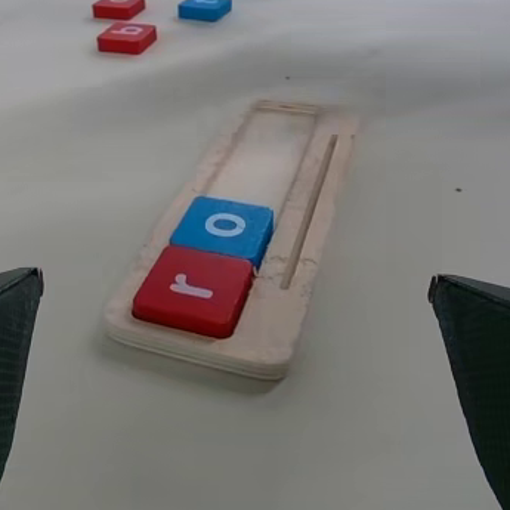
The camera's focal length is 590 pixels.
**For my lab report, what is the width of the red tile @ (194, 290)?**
roughly 0.030m

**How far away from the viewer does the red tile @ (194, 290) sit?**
0.170m or so.

